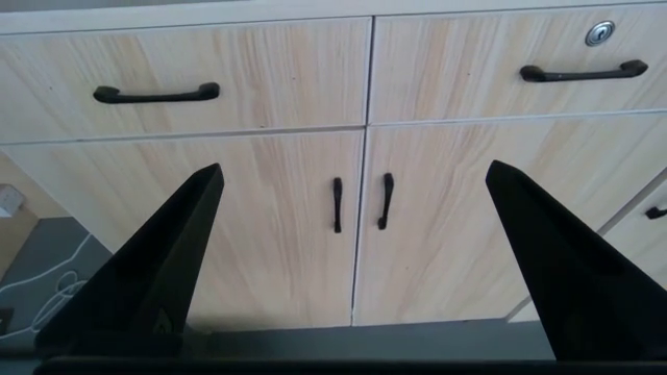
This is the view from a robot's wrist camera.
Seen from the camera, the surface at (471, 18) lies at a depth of 13.1 inches.
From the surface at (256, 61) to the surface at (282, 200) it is 10.2 inches.
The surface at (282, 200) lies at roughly 22.1 inches from the camera.
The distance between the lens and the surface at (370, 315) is 44.7 inches.
